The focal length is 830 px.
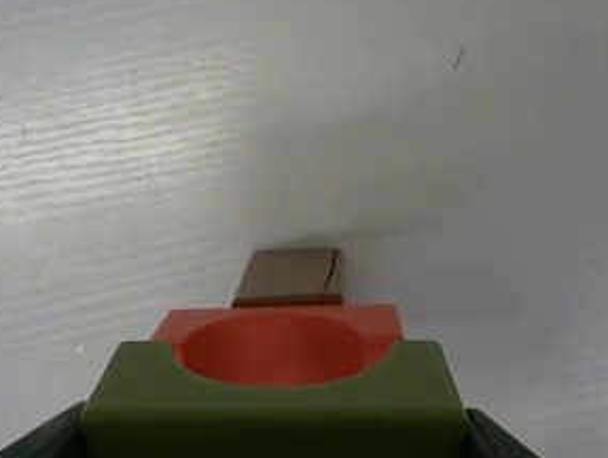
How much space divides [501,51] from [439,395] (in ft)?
0.515

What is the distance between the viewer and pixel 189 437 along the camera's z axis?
12.5 cm

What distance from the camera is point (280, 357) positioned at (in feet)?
0.629

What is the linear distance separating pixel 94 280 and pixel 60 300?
14 millimetres

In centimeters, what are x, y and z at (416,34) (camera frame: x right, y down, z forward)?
(3.4, -5.8, 26.0)

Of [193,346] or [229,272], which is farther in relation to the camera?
[229,272]

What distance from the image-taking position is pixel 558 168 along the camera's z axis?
0.872 feet

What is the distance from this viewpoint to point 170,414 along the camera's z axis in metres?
0.125

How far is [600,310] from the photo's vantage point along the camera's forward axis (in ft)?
0.898

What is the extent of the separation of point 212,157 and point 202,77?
0.025 meters

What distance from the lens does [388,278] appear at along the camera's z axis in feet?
0.898

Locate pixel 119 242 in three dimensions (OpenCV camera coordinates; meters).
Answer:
(-0.060, 0.005, 0.274)

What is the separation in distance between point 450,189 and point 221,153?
7.4 cm

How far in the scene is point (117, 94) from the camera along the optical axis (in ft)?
0.872

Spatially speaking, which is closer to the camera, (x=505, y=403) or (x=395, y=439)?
(x=395, y=439)

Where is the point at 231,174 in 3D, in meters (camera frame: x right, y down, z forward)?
(-0.023, -0.017, 0.269)

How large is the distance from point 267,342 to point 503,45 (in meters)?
0.127

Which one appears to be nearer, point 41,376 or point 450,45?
point 450,45

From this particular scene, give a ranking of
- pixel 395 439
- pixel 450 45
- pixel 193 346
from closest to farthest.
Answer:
pixel 395 439
pixel 193 346
pixel 450 45

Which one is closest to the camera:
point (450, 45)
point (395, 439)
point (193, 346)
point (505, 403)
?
point (395, 439)

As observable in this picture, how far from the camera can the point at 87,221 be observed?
10.76 inches

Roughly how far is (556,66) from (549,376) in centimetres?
10.1

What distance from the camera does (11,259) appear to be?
27.6 cm
